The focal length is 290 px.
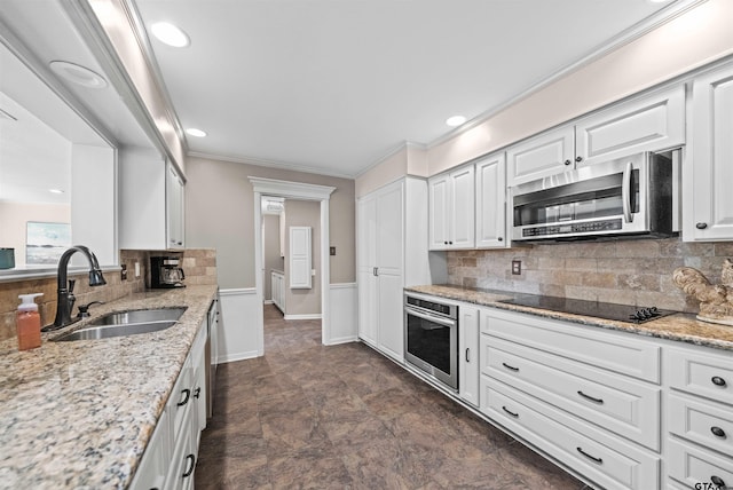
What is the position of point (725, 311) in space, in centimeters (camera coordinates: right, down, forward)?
(173, 32, 142)

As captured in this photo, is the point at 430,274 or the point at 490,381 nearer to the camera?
the point at 490,381

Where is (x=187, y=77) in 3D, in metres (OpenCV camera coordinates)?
(-1.21, -1.14, 1.99)

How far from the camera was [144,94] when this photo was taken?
1694 mm

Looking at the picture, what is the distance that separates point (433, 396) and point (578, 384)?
130cm

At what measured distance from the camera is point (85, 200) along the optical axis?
1993mm

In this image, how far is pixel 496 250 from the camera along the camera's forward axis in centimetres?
283

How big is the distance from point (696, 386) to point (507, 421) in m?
1.07

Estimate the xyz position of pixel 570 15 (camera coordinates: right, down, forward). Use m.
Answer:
(1.05, -1.18, 1.51)

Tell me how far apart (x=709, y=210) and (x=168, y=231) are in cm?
342

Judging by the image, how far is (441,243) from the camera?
10.1 feet

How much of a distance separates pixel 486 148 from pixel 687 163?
1295mm

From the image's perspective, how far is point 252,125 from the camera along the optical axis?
275cm

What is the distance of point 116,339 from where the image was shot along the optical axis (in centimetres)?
123

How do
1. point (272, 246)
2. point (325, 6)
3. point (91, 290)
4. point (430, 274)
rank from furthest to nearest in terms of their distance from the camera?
1. point (272, 246)
2. point (430, 274)
3. point (91, 290)
4. point (325, 6)

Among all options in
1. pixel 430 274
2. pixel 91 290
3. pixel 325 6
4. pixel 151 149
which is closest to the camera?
pixel 325 6

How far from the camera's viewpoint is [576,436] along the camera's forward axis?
163cm

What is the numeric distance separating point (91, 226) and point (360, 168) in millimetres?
2909

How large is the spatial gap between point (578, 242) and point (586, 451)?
127cm

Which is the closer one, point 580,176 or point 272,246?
point 580,176

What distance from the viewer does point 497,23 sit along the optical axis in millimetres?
1563

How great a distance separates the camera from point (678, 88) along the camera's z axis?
150cm
